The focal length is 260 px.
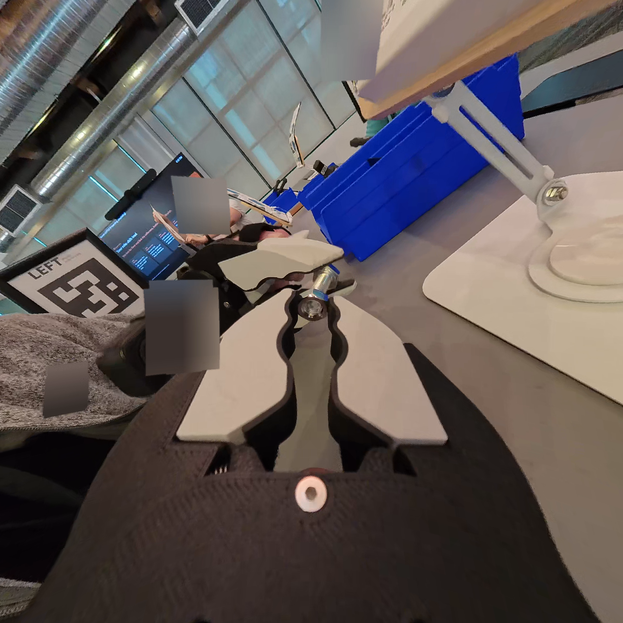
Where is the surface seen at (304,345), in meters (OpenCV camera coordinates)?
(-0.009, 0.045, 0.345)

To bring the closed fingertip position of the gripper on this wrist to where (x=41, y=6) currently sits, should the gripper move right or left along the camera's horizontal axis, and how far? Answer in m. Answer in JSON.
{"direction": "left", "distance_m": 2.126}

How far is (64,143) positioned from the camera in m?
3.470

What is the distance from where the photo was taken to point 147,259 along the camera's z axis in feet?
12.685

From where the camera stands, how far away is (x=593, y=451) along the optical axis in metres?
0.120

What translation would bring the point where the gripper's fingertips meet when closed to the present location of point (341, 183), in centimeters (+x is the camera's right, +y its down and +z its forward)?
(5.9, -24.8, 37.6)

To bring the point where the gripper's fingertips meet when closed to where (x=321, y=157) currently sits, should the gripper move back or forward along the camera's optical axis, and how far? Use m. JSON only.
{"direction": "forward", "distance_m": 4.354}

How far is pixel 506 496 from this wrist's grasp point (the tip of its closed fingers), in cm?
10.9

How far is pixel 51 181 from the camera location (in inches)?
140.94

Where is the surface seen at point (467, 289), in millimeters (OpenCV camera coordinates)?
(136, -19, 228)

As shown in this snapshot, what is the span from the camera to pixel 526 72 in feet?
1.659

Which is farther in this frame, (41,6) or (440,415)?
(41,6)

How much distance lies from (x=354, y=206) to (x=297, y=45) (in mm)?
5493

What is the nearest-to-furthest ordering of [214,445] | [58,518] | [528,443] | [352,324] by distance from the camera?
[214,445] < [352,324] < [528,443] < [58,518]

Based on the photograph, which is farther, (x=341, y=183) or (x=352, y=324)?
(x=341, y=183)

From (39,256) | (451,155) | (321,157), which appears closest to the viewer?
(451,155)

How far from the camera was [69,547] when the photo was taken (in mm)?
46

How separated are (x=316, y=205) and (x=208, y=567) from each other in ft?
1.829

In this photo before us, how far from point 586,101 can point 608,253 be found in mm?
311

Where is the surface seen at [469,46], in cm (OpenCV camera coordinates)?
(6.5, -10.9, 10.8)

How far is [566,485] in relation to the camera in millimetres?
118

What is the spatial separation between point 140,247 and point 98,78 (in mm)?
2131

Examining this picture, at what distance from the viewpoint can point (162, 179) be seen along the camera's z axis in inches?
136.39

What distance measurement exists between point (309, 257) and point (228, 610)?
5.88 inches

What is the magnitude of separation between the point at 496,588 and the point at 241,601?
0.039 metres

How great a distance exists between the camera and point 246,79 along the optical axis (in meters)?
4.153

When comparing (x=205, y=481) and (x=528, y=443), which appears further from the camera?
(x=528, y=443)
